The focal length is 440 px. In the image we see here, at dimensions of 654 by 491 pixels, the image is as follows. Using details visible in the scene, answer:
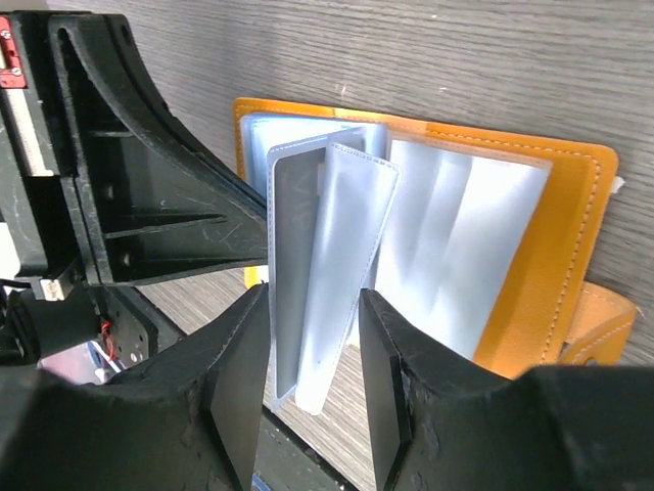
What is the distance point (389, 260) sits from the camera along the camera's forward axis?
172 millimetres

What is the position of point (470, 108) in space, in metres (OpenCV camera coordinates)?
(0.048, -0.045, 0.147)

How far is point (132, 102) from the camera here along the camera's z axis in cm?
15.7

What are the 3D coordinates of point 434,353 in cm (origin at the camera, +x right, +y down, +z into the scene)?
(2.1, 2.1, 8.8)

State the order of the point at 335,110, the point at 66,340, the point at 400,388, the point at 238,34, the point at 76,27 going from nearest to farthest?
1. the point at 400,388
2. the point at 76,27
3. the point at 335,110
4. the point at 238,34
5. the point at 66,340

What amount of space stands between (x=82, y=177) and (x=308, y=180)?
83mm

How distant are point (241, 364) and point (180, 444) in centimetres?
3.9

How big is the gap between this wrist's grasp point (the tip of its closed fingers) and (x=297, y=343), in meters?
0.027

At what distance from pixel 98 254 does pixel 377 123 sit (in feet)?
0.391

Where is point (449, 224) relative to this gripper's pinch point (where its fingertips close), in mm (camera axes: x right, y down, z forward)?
(47, -25, 3)

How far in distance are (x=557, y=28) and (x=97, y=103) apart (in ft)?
0.499

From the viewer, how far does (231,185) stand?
0.183 metres

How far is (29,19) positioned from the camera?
0.425 feet

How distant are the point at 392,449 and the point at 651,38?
119mm

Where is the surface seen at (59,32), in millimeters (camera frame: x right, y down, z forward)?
(-84, -67, 136)

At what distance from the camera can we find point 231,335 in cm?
9.8

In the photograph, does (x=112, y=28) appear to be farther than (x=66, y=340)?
No

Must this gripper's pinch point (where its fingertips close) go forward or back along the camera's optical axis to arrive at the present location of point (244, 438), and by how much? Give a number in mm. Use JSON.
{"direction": "back", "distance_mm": 50}

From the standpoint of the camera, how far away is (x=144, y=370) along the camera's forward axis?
78 millimetres

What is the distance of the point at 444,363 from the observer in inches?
3.21

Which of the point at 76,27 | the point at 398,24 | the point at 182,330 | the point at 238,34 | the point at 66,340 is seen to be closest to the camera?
the point at 76,27

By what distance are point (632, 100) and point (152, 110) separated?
0.520ft

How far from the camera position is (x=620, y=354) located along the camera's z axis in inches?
5.32

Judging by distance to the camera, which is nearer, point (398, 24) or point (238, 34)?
point (398, 24)

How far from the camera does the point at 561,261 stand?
0.453 ft

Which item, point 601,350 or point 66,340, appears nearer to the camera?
point 601,350

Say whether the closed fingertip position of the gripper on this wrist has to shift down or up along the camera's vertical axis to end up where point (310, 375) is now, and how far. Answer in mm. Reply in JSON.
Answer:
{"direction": "down", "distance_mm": 33}
